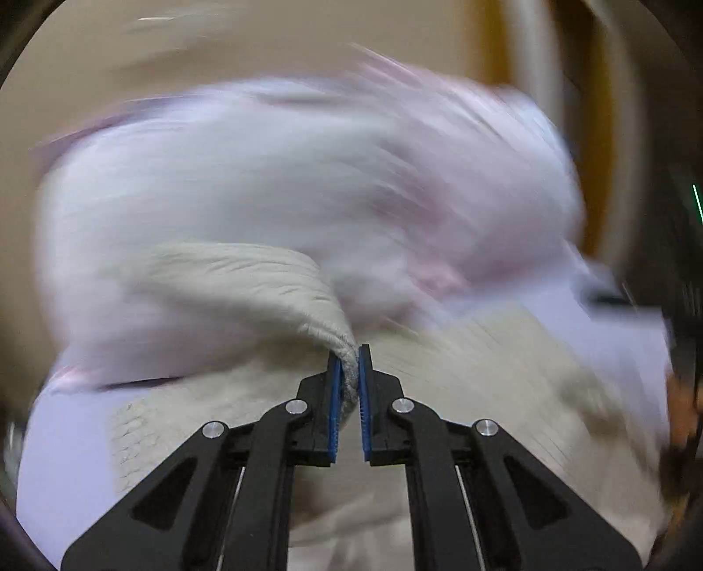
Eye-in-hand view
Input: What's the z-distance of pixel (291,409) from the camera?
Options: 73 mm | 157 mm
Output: 73 mm
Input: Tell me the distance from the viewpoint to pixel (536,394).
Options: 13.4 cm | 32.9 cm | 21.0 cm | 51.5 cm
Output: 21.0 cm
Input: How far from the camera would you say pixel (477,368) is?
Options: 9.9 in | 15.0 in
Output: 9.9 in
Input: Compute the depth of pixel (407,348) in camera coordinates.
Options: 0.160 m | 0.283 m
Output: 0.283 m
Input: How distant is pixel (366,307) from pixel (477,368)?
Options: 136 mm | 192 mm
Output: 136 mm
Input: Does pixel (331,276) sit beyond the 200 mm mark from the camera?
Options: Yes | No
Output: Yes
